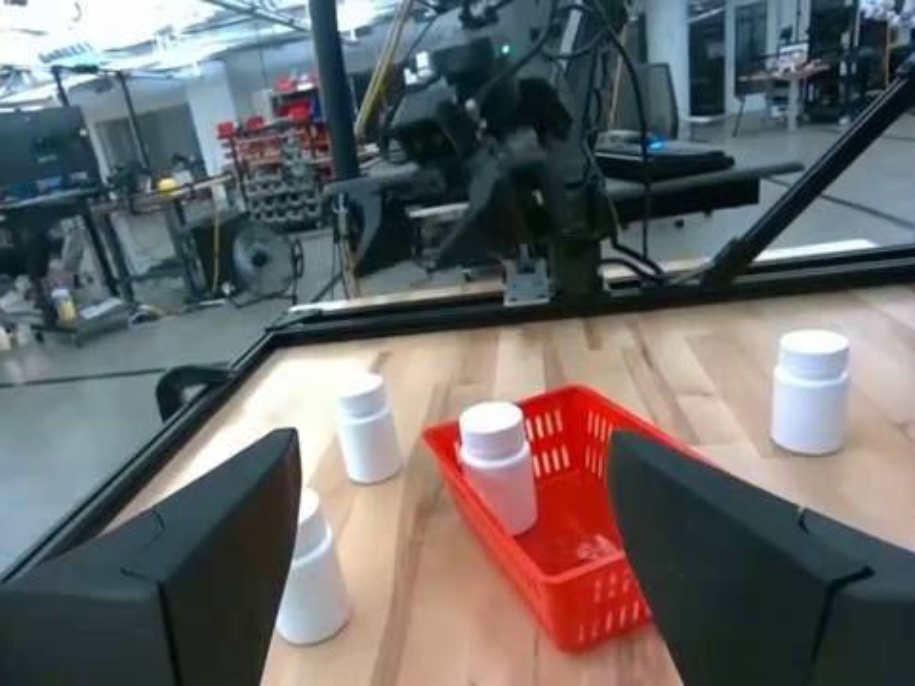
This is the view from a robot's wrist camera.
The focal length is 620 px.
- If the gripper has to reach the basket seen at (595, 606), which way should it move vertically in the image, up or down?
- down
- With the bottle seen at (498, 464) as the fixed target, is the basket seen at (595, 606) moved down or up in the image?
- up
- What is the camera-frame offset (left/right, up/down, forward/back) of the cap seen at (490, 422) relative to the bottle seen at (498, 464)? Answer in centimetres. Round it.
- left 0cm; up 2cm; forward 0cm
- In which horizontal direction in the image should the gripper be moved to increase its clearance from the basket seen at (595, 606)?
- left
